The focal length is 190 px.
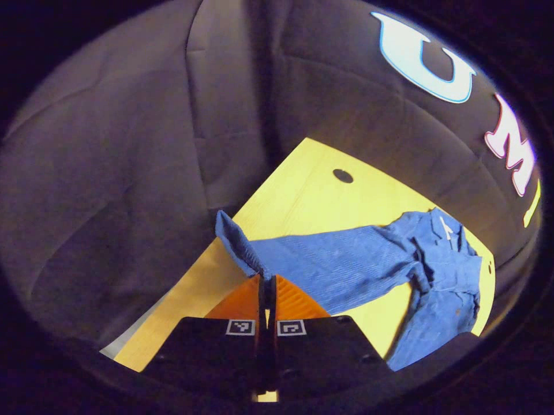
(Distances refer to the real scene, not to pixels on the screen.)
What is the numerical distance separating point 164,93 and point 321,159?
48.4 centimetres

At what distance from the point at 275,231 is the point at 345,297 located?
161 millimetres

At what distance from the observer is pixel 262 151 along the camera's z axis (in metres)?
0.678

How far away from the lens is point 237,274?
23.3 centimetres

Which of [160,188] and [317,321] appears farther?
[160,188]

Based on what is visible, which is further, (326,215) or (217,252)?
(326,215)

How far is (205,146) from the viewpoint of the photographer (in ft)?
1.878

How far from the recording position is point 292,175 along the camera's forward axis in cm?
40.8

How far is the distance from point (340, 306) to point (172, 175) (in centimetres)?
62.1

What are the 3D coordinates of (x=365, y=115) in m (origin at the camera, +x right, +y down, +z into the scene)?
(0.242, -0.281, 0.399)

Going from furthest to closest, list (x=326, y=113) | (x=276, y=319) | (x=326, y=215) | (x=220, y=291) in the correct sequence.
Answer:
1. (x=326, y=113)
2. (x=326, y=215)
3. (x=220, y=291)
4. (x=276, y=319)

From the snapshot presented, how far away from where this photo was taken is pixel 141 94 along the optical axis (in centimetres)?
28.3

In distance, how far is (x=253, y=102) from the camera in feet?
1.652

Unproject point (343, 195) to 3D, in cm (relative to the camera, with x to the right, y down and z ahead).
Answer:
(14.7, -3.2, 38.8)

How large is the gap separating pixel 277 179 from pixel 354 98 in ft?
1.079

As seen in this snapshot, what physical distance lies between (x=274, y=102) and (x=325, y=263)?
522 millimetres

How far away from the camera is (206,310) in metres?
0.188

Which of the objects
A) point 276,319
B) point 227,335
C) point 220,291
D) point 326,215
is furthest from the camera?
point 326,215

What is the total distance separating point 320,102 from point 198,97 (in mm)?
352

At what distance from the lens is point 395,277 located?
9.72 inches

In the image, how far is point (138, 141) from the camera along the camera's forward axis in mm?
369

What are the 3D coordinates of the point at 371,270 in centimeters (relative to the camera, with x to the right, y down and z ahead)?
(16.2, 11.8, 26.6)

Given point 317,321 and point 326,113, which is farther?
point 326,113
